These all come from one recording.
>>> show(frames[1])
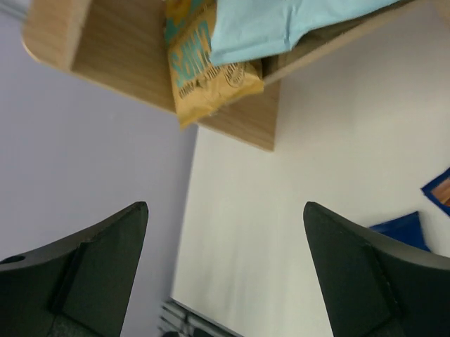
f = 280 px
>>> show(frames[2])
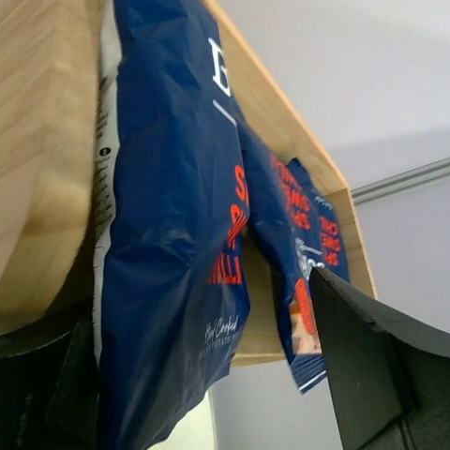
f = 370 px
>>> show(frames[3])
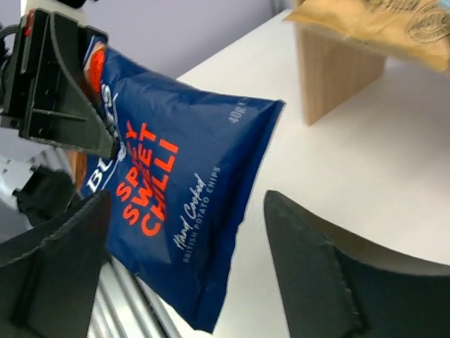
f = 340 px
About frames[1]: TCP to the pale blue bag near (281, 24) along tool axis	18.9 centimetres
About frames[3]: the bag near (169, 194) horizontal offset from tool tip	Left: 0.9 centimetres
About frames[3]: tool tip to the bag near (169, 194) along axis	1.5 centimetres
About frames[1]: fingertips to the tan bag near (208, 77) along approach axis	26.1 centimetres
